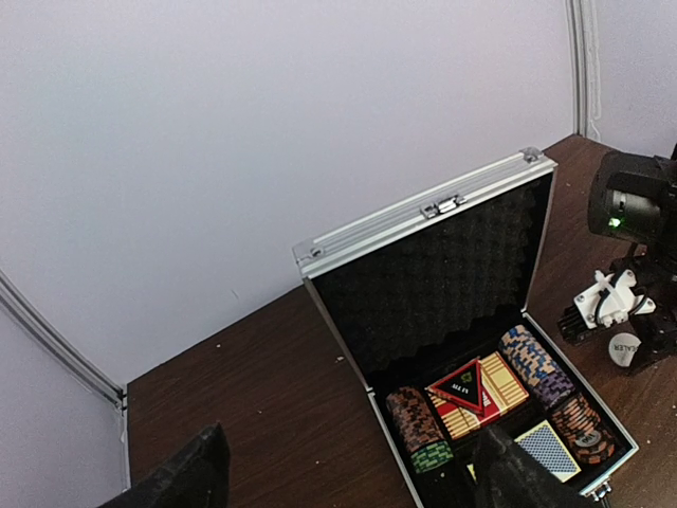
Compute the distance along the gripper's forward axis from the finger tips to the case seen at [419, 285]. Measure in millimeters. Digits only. 193
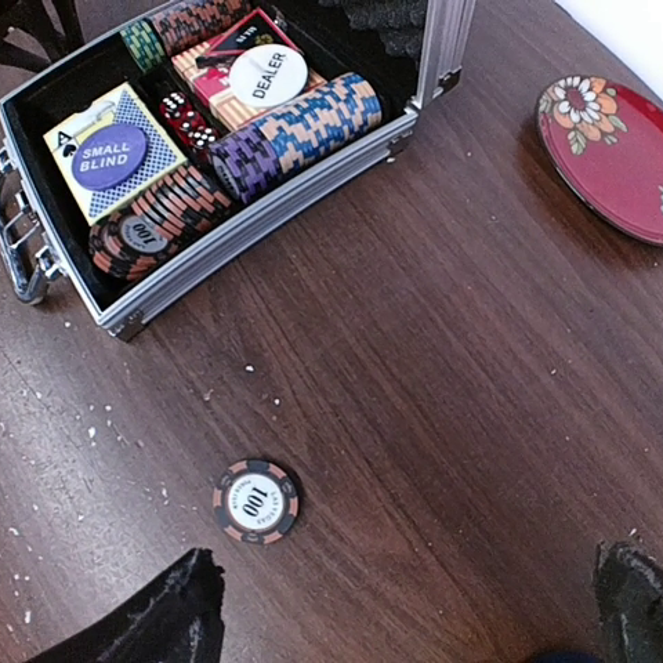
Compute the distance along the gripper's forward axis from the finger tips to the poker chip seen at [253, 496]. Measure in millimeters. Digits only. 88
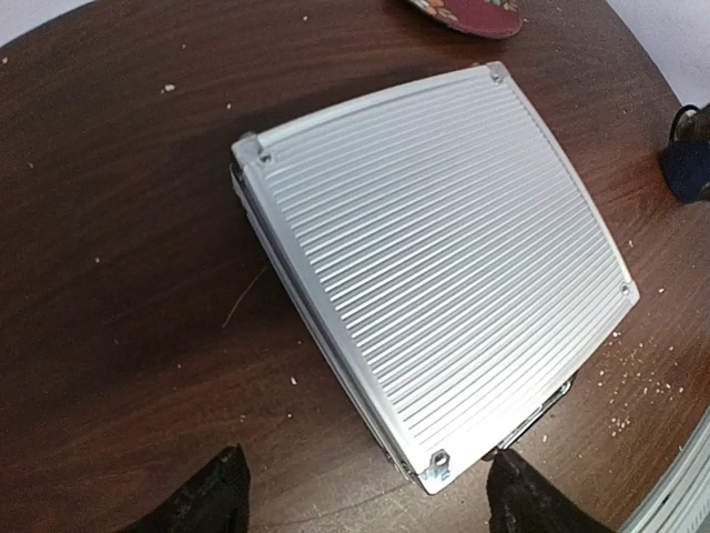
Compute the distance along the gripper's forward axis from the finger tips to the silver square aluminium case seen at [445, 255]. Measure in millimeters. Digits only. 113
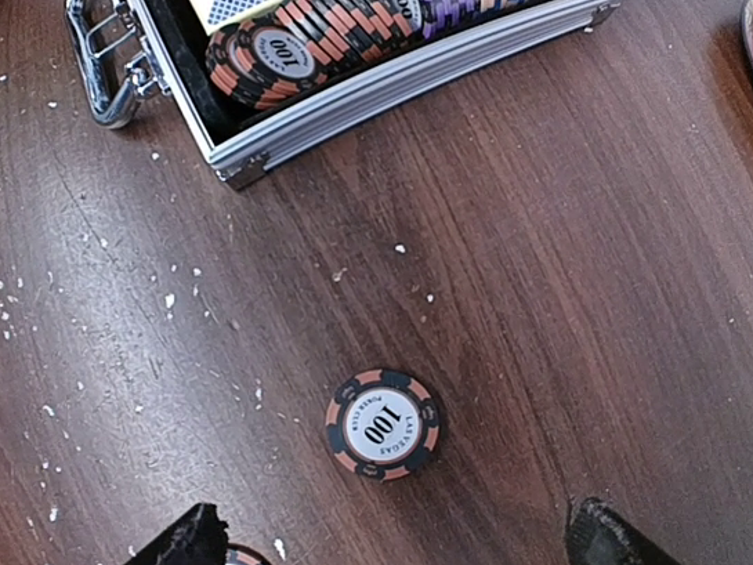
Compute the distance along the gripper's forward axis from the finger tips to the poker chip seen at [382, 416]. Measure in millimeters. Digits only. 66
